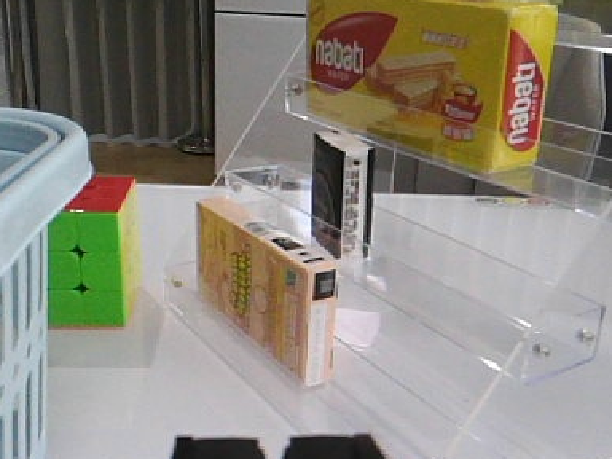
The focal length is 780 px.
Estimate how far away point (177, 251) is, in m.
0.72
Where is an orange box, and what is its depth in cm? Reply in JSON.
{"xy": [265, 286], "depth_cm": 51.8}
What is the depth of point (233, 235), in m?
0.55
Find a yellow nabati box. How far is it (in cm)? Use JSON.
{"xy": [432, 62], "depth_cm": 47.4}
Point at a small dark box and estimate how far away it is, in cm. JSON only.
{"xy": [343, 195], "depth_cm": 50.0}
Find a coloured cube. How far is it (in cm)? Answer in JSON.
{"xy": [93, 252], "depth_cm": 55.8}
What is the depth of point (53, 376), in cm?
52.1
